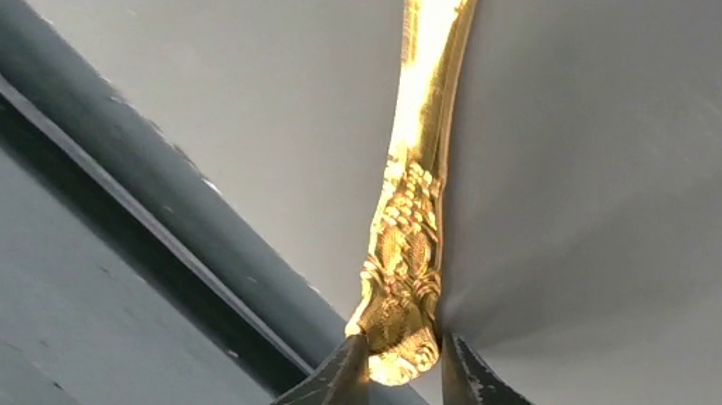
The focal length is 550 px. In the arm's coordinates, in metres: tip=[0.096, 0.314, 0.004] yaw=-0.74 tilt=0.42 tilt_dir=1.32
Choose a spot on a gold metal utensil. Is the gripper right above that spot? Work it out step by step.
Gold metal utensil: at (394, 314)
Where the gripper would land: (404, 336)
Gap right in the image ≈ -0.001 m
Gap up in the image ≈ 0.011 m
Image right, in the arm's axes = (cos(yaw), sin(yaw)) = (cos(-0.74), sin(-0.74)) = (0.738, -0.674)
Image up, in the arm's axes = (-sin(yaw), cos(yaw)) = (0.674, 0.738)
Move = gap right × image right + gap up × image up = -0.001 × (0.738, -0.674) + 0.011 × (0.674, 0.738) = (0.007, 0.009) m
Goal = tip + move = (0.096, 0.314) + (0.007, 0.009) = (0.103, 0.323) m
Length of the move = √(0.007² + 0.009²) = 0.011 m
Lined up (within 0.02 m)? 0.011 < 0.02, so yes
